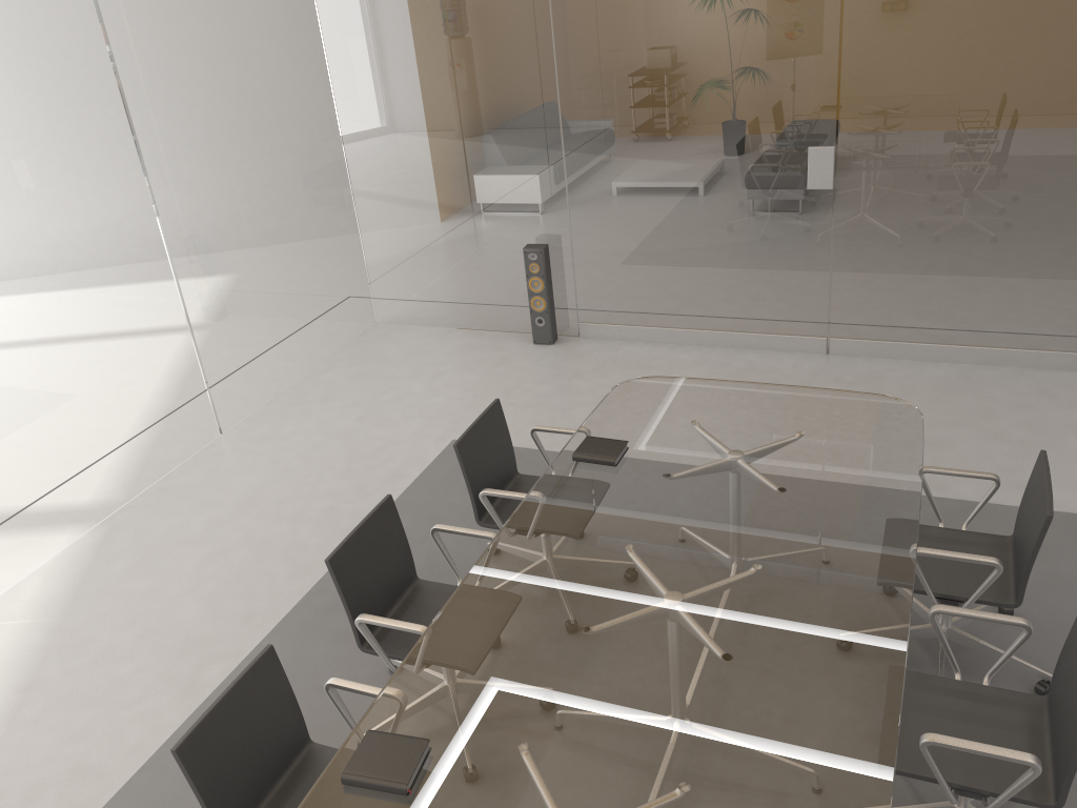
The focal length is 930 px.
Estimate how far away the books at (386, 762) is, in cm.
239.8
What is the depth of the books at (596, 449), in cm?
371.0
